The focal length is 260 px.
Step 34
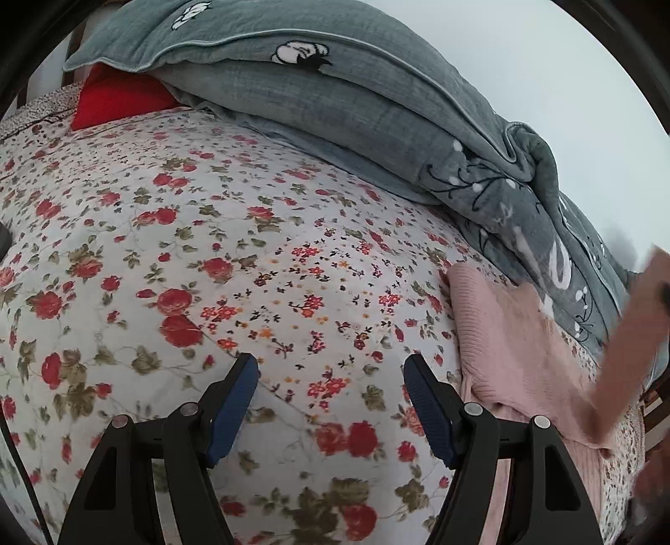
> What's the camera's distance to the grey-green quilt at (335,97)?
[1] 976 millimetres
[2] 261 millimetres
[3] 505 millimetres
[2]
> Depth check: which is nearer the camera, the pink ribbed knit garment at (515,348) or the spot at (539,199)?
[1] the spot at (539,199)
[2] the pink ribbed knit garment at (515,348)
[2]
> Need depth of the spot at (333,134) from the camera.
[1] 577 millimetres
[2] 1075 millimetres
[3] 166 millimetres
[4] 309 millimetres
[4]
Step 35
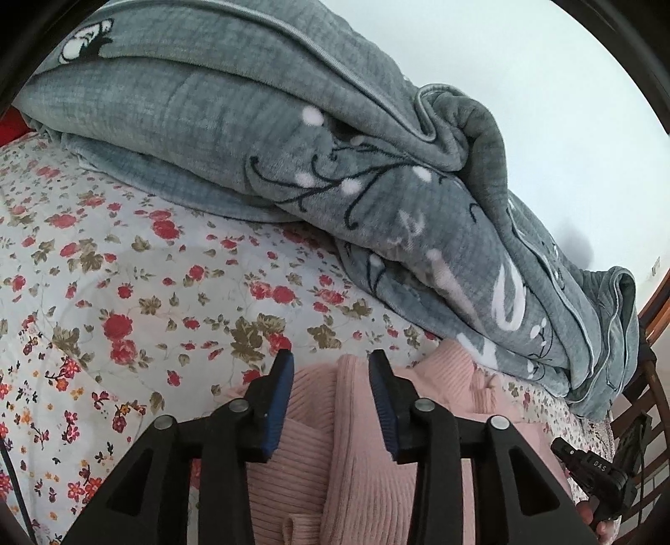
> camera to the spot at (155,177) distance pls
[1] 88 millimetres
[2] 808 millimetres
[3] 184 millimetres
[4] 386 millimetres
[3]
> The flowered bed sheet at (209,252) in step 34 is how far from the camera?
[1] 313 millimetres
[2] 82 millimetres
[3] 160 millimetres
[3]
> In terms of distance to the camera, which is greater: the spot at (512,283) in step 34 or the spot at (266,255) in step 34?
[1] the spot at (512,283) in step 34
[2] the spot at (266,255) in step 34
[1]
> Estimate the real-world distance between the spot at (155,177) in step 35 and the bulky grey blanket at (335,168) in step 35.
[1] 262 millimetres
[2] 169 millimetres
[2]
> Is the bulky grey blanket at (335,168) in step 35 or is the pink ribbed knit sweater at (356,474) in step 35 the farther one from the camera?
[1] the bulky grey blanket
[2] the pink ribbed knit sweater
[1]
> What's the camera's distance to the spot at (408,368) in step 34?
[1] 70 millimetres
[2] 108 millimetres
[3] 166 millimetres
[2]
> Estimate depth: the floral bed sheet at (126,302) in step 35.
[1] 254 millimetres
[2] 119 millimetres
[2]
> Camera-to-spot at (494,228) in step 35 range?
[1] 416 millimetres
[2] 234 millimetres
[2]
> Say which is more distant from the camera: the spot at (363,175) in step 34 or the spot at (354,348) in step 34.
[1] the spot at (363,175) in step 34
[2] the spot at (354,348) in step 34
[1]
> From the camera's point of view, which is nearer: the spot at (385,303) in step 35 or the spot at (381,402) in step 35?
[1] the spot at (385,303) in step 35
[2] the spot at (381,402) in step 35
[2]
